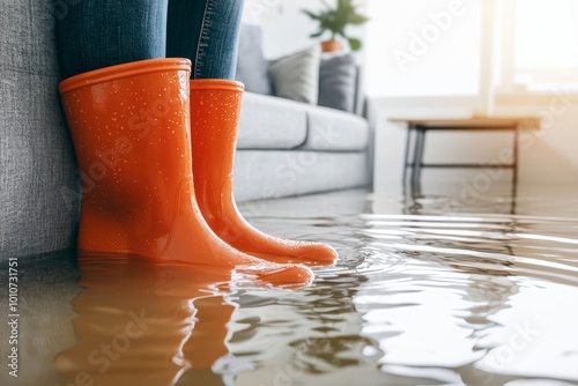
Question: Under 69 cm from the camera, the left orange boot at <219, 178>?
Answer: no

